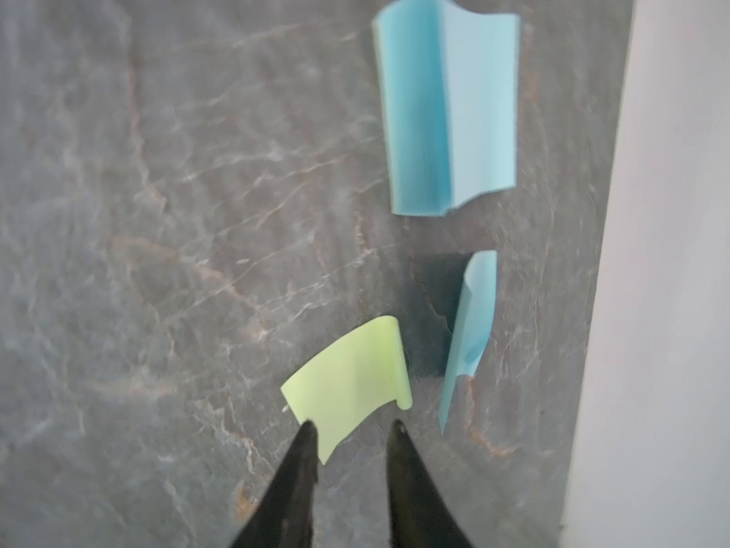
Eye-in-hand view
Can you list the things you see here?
There are two light blue pieces of paper, a light green piece of paper, a dark gripper, and a plain pale surface along the right side, all over a grey marbled surface.
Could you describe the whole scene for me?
A dark two-fingered gripper points at a grey, marbled surface with white and brownish veins. Three curled or bent pieces of paper lie on it, two light blue and one light green. A plain, pale area runs along the right side of the view.
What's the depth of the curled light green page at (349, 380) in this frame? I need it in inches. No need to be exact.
About 6 in
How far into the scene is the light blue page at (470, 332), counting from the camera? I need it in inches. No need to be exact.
About 8 in
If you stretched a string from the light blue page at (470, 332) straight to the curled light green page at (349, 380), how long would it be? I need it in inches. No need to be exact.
About 3 in
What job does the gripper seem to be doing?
It seems to be reaching for the loose pieces of paper, perhaps to pick them up.
